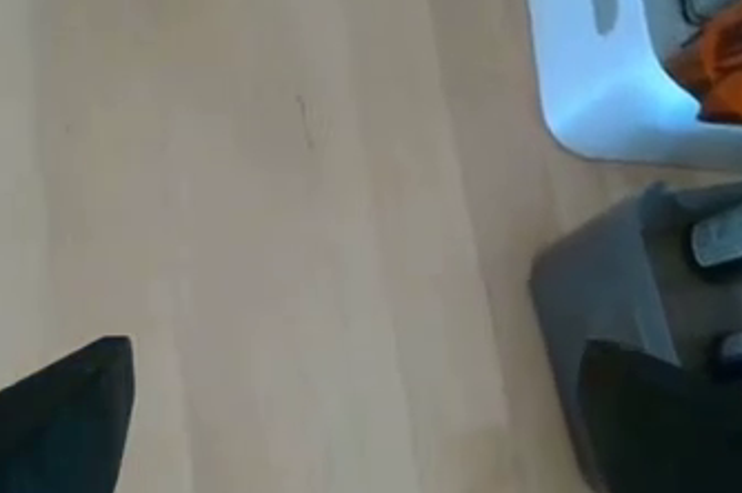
hand move to the white bin at (634, 65) (mm; positive means right and down and forward) = (+128, -22, +207)
